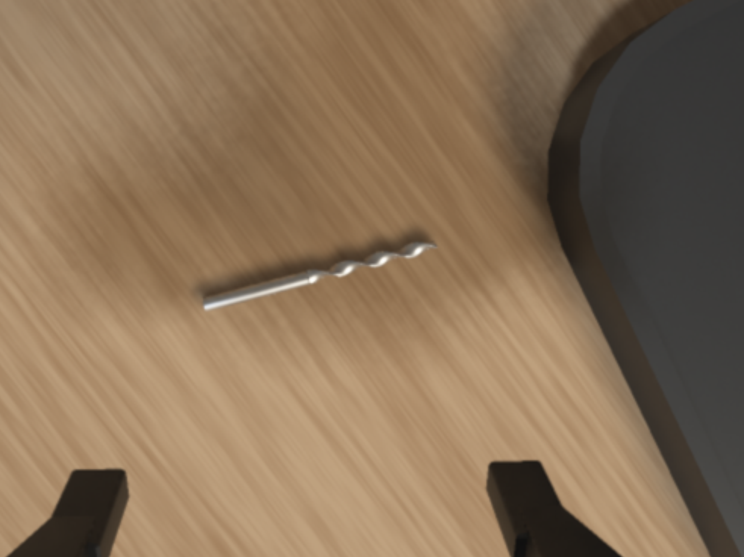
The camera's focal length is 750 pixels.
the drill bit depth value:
18.2 cm
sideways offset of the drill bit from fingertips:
Right by 0.1 cm
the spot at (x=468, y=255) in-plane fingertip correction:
Right by 4.1 cm, up by 1.9 cm
